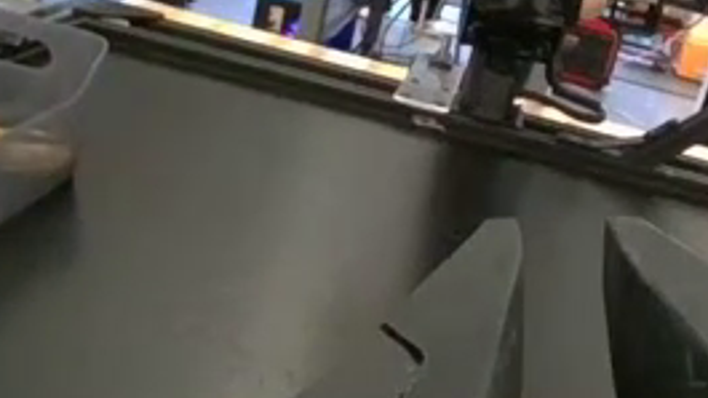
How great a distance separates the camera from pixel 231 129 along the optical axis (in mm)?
664

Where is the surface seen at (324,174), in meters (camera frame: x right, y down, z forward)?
(-0.019, -0.018, 0.622)

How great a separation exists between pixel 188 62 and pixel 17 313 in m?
0.407

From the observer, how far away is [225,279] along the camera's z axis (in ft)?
1.548

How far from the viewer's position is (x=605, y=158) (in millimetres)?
744

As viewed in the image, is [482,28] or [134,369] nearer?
[134,369]

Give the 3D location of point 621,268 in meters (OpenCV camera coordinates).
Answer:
(0.029, 0.008, 0.092)

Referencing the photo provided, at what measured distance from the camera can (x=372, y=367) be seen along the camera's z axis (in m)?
0.070

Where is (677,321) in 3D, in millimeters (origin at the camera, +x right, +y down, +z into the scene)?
(28, 11, 74)

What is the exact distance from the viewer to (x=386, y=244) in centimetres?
54.0

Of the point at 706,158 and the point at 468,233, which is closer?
the point at 468,233

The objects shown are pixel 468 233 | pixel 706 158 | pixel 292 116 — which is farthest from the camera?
pixel 706 158

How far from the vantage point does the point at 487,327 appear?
0.075m

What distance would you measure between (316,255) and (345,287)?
35 millimetres

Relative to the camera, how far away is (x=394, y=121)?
755 millimetres

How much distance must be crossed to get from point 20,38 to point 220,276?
0.703 feet

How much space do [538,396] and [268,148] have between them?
299 millimetres

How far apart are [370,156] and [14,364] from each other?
34.0 cm

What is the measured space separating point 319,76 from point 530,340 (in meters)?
0.395

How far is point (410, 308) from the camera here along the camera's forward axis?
80 millimetres

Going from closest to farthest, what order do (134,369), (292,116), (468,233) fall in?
(134,369), (468,233), (292,116)

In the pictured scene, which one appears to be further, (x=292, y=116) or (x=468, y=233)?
(x=292, y=116)

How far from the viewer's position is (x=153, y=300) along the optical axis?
443mm
